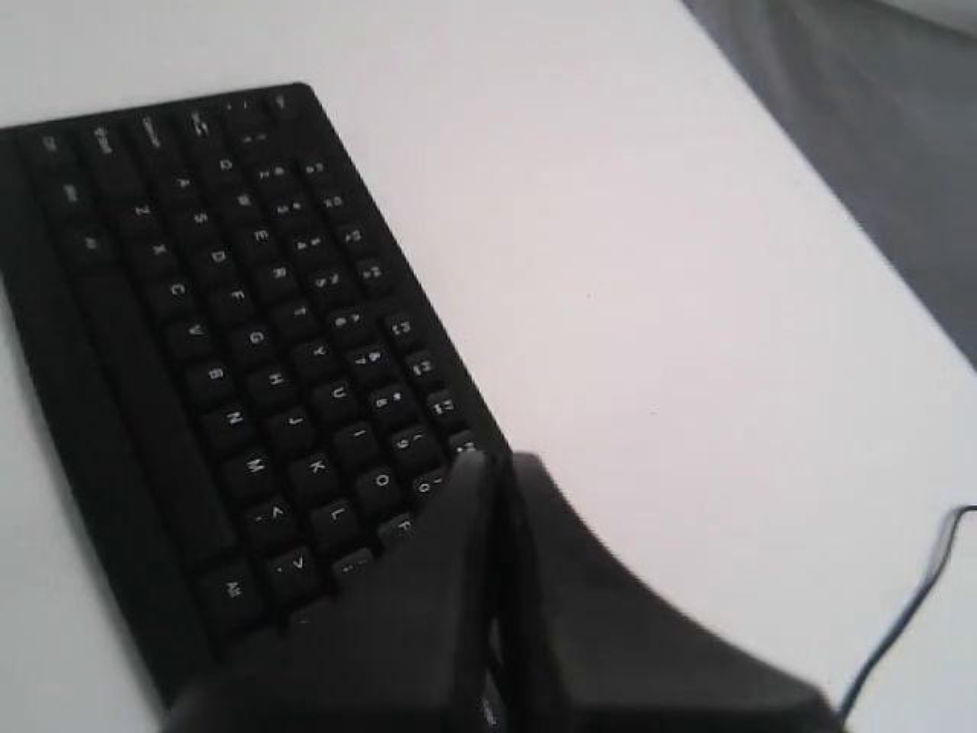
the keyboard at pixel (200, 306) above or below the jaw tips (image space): above
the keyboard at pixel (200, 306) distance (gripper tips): 8.2 in
